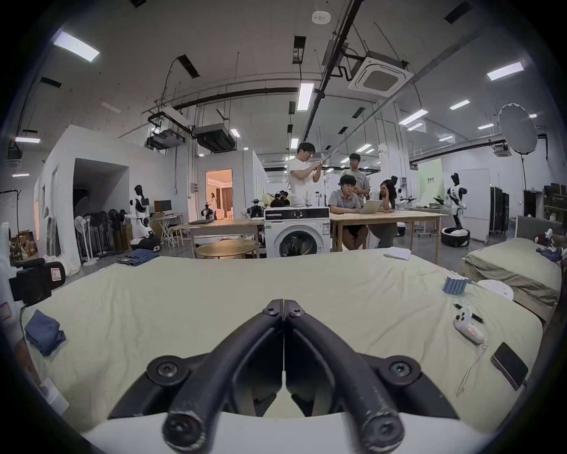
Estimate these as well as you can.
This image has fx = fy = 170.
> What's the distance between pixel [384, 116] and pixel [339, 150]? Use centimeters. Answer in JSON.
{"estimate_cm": 381}
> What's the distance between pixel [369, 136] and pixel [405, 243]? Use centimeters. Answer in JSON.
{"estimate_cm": 566}
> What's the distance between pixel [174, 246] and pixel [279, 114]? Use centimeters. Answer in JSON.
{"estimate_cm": 687}
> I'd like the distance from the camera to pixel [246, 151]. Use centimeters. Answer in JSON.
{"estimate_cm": 598}
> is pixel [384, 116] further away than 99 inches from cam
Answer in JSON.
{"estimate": true}
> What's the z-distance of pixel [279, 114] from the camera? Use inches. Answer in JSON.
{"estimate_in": 260}
